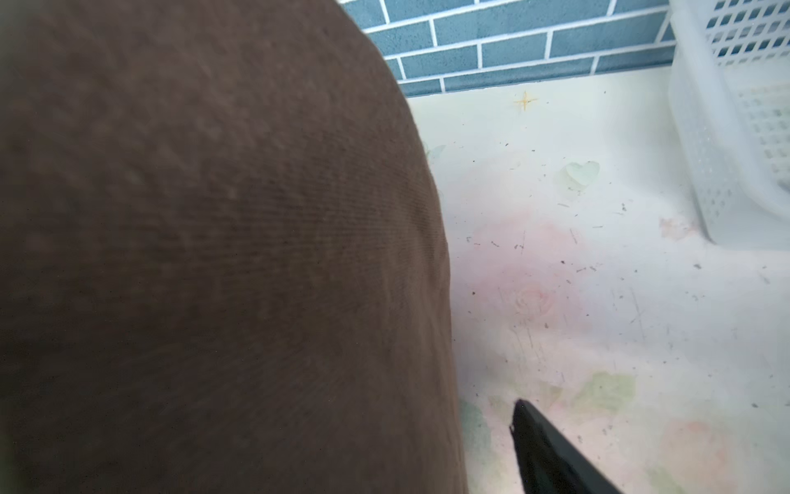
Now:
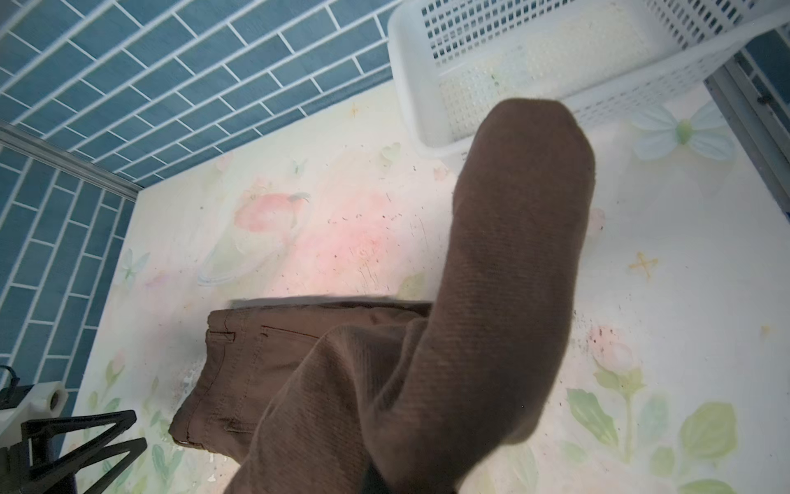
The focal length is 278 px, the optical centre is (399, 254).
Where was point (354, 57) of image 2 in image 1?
[552, 32]
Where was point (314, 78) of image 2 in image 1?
[482, 45]
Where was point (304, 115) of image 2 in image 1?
[442, 90]
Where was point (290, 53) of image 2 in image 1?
[472, 3]
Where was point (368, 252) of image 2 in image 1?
[531, 307]
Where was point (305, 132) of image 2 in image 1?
[445, 110]
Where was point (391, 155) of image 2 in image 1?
[583, 177]
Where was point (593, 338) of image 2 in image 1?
out of view
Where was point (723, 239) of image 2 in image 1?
out of view
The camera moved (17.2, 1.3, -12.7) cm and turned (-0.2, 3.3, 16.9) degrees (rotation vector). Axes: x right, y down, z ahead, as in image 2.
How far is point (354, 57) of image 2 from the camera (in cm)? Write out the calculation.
In image 1: (552, 32)
Lens distortion: small, but non-square pixels can throw off triangulation
Depth by eye ≈ 49.9 cm
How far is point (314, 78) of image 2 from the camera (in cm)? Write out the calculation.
In image 1: (482, 45)
Lens distortion: small, but non-square pixels can throw off triangulation
Depth by eye ≈ 52.9 cm
